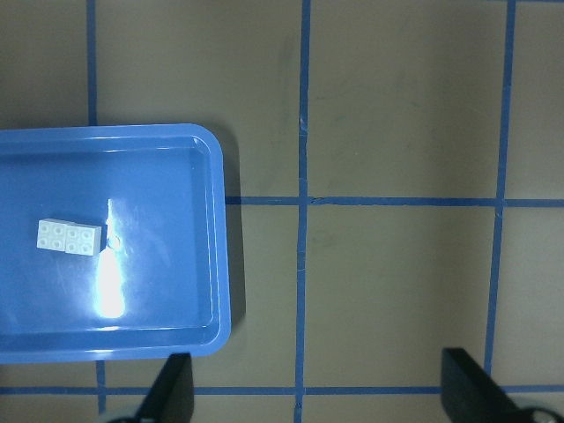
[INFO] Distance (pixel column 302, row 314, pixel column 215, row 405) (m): 0.162
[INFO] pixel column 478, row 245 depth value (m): 0.503
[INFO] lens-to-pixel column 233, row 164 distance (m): 0.486
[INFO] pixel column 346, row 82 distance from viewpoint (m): 0.479
